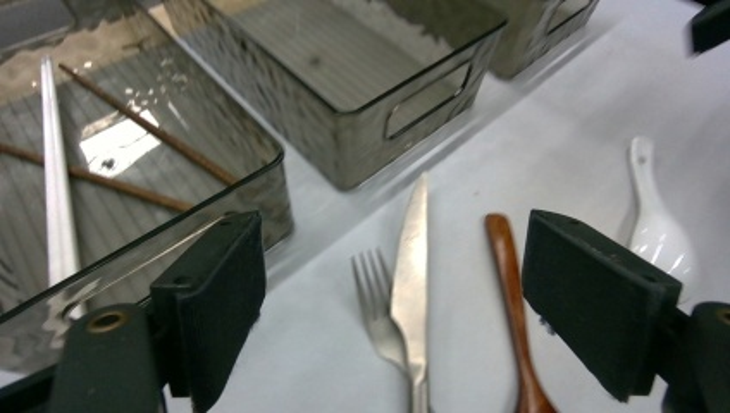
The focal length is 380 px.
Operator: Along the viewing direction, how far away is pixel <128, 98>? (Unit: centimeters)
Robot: I'd estimate 30.2 centimeters.
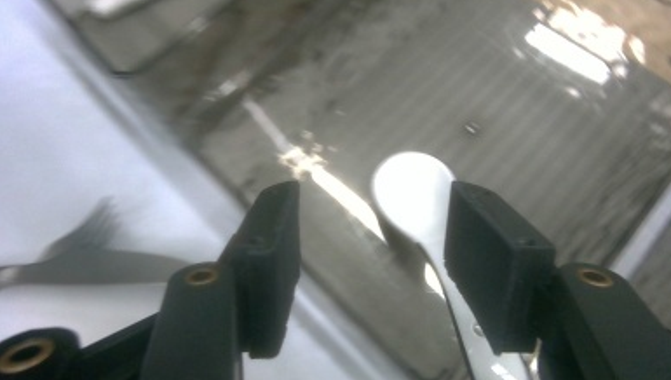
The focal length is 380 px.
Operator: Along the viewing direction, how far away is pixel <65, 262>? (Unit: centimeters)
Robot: I'd estimate 20.3 centimeters.
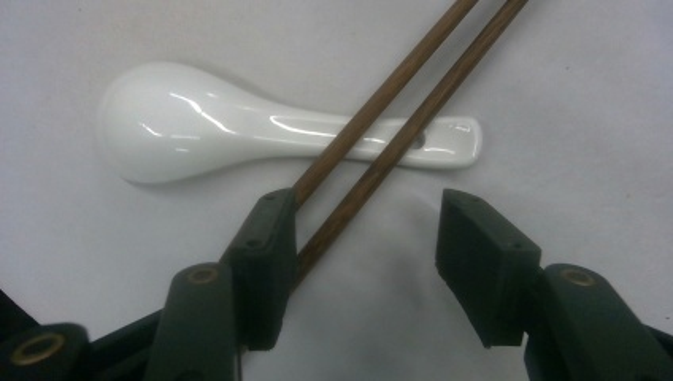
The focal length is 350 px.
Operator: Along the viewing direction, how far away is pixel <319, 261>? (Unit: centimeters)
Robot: I'd estimate 12.1 centimeters.
